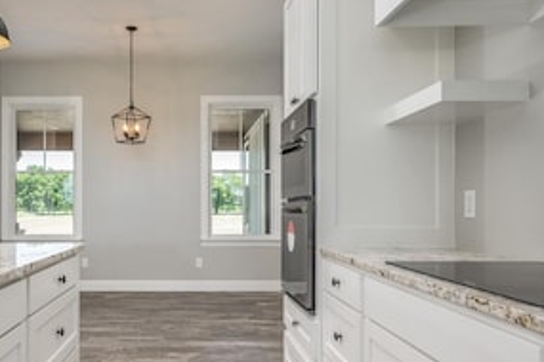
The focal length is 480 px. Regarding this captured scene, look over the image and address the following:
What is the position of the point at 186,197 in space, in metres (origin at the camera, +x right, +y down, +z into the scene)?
(-1.09, 0.21, 5.79)

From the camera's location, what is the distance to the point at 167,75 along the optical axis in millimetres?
5786

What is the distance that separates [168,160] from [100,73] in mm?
1362

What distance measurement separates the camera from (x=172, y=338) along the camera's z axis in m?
3.69

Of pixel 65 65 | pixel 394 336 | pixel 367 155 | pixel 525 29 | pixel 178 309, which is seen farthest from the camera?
pixel 65 65

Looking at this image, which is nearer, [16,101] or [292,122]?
[292,122]

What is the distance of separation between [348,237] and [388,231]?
19 cm

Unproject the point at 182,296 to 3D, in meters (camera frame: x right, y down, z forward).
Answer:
(-1.07, 1.34, 5.40)

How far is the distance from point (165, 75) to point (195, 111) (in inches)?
22.7

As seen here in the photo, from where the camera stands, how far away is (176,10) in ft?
14.1

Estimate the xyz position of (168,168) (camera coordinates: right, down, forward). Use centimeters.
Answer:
(-130, -14, 576)

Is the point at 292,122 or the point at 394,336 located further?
the point at 292,122

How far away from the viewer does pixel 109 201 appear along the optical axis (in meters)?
5.62

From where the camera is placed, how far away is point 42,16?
4.21m

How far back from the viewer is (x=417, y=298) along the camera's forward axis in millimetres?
1369

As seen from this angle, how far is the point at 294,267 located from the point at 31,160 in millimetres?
4424

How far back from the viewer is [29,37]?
15.6 feet

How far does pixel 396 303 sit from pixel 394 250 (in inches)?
29.6

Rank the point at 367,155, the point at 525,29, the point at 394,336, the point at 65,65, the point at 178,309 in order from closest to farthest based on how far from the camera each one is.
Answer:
the point at 394,336 → the point at 525,29 → the point at 367,155 → the point at 178,309 → the point at 65,65

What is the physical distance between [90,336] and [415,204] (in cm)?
269

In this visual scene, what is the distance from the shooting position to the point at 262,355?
133 inches

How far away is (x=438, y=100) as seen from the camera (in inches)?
74.9

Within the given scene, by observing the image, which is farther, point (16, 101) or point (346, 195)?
point (16, 101)
